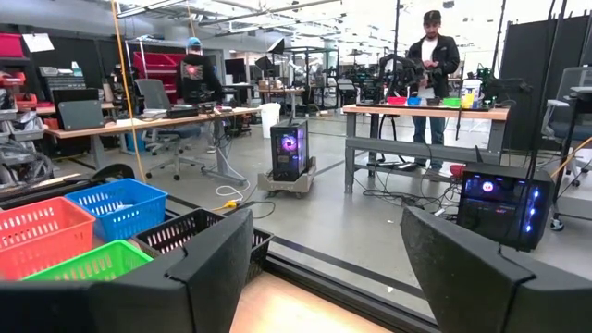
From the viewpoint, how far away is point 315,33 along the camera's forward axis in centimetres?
463.7

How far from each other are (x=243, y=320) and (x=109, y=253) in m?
0.19

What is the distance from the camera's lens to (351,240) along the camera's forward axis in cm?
183.7

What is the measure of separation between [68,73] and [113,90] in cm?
39.3

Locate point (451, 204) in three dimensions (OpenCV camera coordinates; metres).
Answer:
(1.171, 0.281, 2.260)

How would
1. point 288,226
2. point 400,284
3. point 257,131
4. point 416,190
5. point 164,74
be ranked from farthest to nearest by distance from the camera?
1. point 257,131
2. point 164,74
3. point 416,190
4. point 288,226
5. point 400,284

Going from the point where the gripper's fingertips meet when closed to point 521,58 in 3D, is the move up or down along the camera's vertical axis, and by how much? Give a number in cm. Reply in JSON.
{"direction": "up", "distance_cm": 53.8}

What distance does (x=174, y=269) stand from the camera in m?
0.06

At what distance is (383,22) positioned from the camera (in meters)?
4.46

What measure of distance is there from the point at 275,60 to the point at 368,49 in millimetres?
1467

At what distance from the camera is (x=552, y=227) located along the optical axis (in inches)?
75.20

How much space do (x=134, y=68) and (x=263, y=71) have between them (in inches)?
71.62

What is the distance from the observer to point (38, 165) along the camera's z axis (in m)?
1.54

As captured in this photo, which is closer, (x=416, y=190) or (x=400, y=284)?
(x=400, y=284)

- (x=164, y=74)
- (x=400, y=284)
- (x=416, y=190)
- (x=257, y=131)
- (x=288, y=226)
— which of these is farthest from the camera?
(x=257, y=131)

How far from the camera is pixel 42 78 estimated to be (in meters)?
2.78

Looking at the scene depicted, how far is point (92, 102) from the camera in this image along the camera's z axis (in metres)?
1.68

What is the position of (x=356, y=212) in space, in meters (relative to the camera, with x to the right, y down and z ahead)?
(0.432, 0.325, 2.189)

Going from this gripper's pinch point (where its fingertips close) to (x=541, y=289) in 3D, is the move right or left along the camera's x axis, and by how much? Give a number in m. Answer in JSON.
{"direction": "right", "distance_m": 0.033}

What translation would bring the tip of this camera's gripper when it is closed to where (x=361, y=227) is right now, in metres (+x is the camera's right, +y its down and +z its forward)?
(0.411, 0.374, 1.874)

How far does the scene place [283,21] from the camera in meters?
4.50

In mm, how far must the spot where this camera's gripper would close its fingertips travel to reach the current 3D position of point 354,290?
260

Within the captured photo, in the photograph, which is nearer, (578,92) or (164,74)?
(578,92)

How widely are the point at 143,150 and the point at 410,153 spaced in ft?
9.62

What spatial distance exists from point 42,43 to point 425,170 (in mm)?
3643

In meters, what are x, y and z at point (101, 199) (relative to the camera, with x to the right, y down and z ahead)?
(-0.369, 0.059, 0.557)
